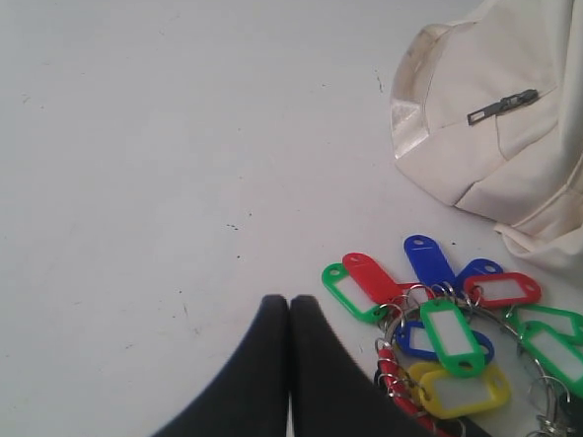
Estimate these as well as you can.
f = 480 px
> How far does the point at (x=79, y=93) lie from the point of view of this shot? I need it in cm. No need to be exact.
45
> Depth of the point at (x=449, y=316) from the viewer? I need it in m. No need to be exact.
0.25
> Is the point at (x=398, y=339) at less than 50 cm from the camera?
Yep.
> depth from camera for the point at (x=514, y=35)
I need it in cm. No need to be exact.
33
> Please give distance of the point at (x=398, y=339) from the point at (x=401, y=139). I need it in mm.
163
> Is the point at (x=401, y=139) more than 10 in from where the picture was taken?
Yep.
